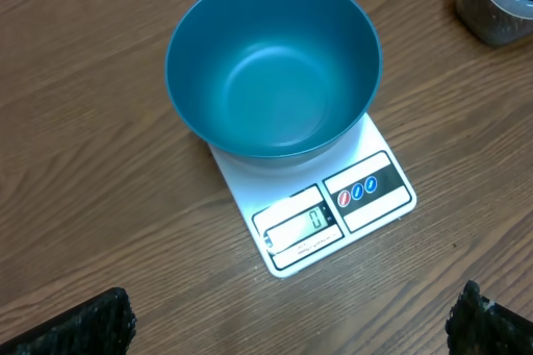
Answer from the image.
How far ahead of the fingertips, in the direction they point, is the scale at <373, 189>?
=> 21.2 centimeters
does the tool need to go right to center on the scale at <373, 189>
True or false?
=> True
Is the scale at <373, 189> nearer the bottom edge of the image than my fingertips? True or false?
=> False
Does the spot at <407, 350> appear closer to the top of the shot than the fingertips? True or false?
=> False
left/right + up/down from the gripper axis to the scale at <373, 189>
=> 7.0 centimeters right; 6.8 centimeters down
